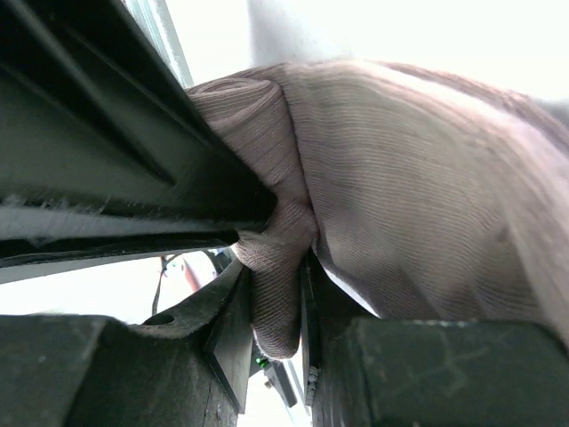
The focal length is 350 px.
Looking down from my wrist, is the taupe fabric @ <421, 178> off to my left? nope
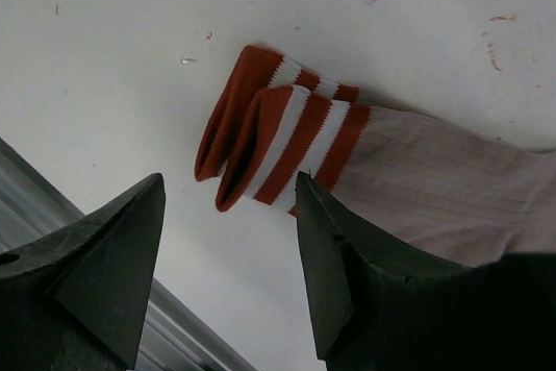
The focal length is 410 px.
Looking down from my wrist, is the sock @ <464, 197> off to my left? nope
